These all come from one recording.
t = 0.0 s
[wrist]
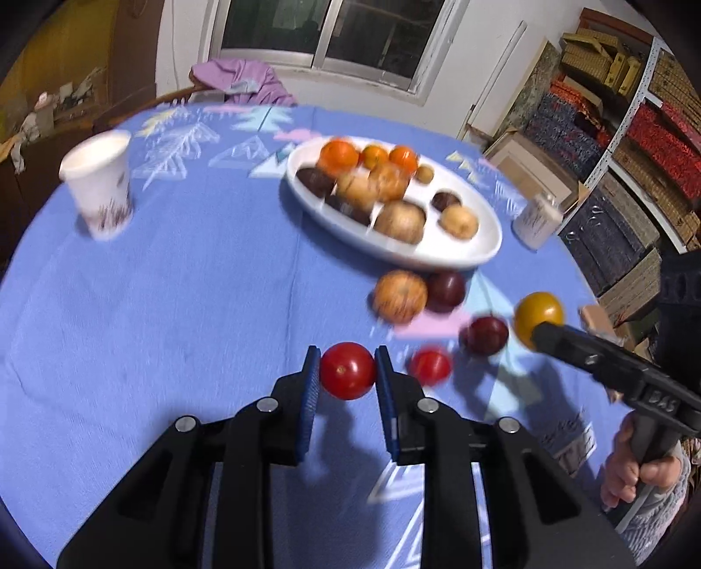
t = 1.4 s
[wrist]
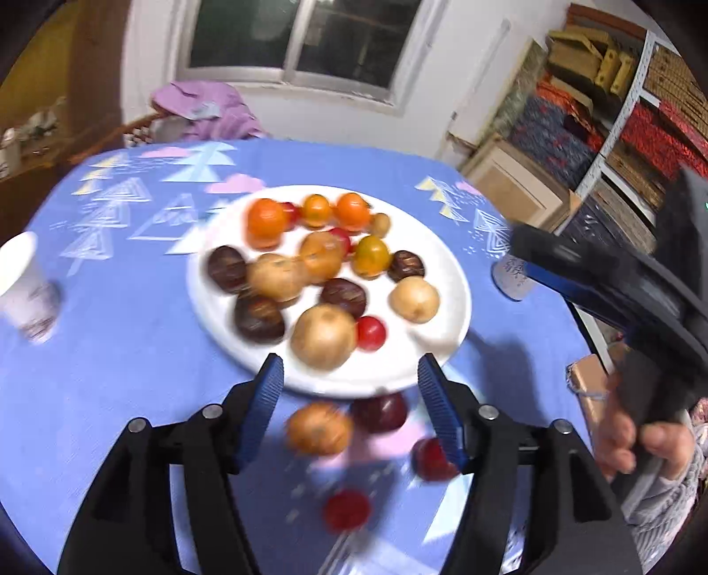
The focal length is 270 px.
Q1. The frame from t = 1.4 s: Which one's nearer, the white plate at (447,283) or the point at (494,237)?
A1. The nearer one is the white plate at (447,283).

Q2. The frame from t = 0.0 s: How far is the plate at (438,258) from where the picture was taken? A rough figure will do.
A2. That's 8 inches.

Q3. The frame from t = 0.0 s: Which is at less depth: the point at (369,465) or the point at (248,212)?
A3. The point at (369,465) sits closer.

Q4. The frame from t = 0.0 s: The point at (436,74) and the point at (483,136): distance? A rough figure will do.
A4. About 19 inches apart.

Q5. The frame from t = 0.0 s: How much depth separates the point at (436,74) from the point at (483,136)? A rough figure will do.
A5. The point at (483,136) is 10 inches farther back.

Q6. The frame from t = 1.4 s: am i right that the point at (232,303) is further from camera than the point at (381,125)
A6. No

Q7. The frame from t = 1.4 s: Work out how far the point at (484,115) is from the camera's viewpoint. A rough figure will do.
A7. The depth is 45 inches.

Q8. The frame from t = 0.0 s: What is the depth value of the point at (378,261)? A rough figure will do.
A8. Somewhere near 10 inches.

